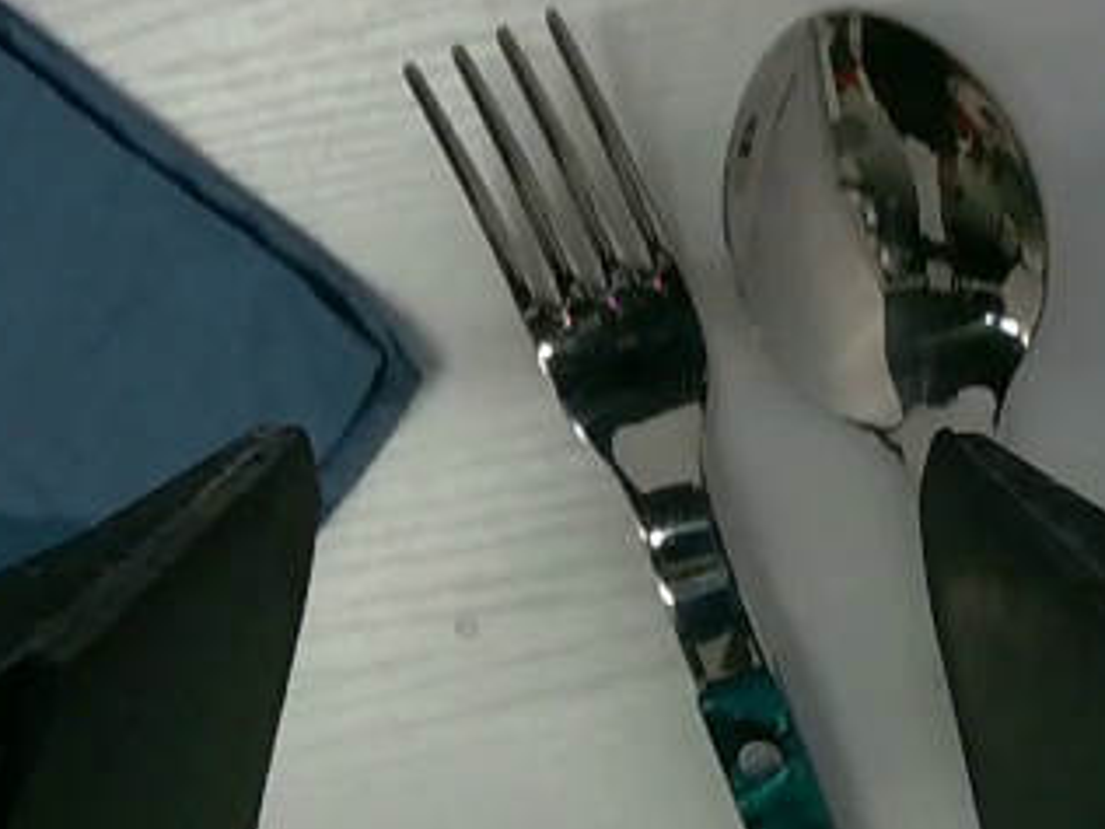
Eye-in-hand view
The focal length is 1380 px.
The side of the image the spoon @ (886, 218) must move toward to reach the fork @ (641, 379) is the left.
the on-screen vertical direction for getting the spoon @ (886, 218) to the fork @ (641, 379) is down
